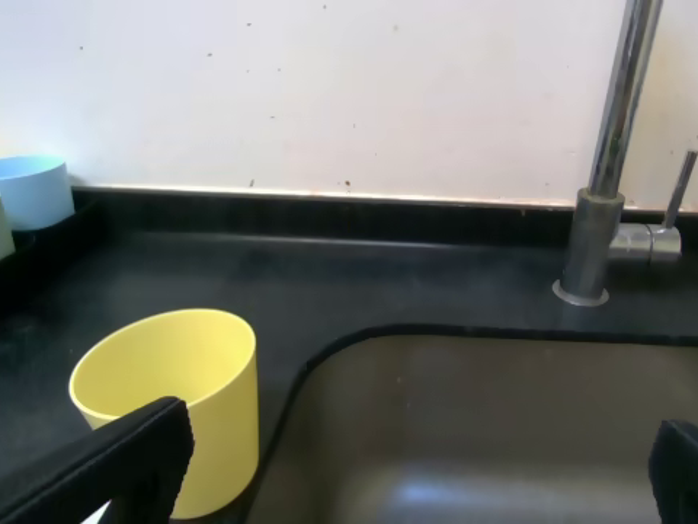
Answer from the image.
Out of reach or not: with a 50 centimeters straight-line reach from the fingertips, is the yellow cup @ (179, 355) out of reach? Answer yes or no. No.
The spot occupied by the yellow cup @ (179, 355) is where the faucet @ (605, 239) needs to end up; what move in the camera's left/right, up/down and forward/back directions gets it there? Left: 27.8 centimeters, down: 7.0 centimeters and back: 12.1 centimeters.
